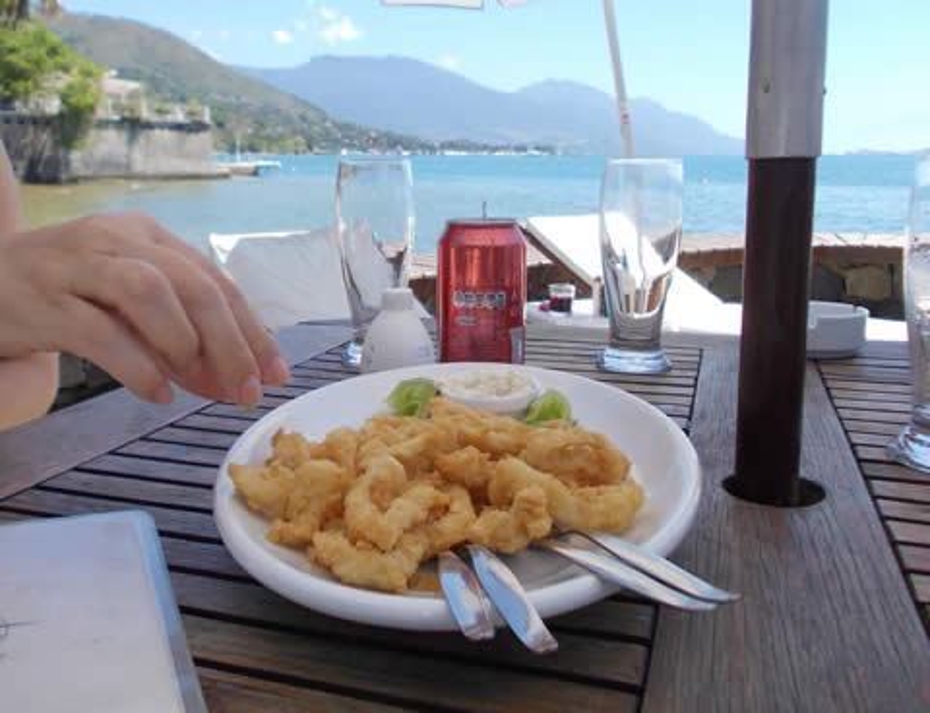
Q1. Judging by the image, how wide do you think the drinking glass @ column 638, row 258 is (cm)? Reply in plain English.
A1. I'd put it at 7.3 cm.

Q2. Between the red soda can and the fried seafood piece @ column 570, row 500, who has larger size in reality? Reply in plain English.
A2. The red soda can is larger.

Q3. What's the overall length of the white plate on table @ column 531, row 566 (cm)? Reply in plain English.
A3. About 26.0 cm, I think.

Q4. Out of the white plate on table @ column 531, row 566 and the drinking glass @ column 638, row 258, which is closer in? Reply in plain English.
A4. It looks like the white plate on table is nearer.

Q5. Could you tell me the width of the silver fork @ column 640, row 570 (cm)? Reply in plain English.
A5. The silver fork @ column 640, row 570: about 1.9 cm.

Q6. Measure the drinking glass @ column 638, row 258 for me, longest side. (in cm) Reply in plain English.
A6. I'd guess 20.6 cm.

